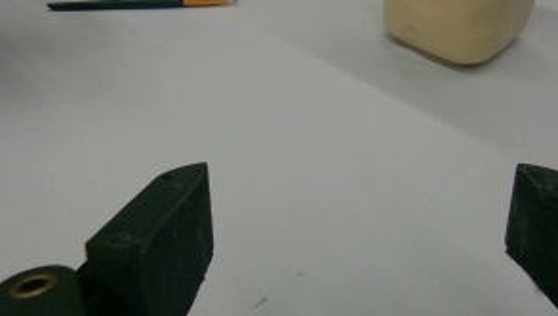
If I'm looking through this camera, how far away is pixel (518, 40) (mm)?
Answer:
That's 279 mm.
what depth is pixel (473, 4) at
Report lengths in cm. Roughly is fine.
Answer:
Close to 22 cm.
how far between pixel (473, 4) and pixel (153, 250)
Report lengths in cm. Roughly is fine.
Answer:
Straight line: 22 cm.
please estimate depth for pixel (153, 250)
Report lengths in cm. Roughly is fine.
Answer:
7 cm from the camera.
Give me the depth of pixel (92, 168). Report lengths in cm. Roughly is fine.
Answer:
Looks like 22 cm.
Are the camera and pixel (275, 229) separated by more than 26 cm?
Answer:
No.
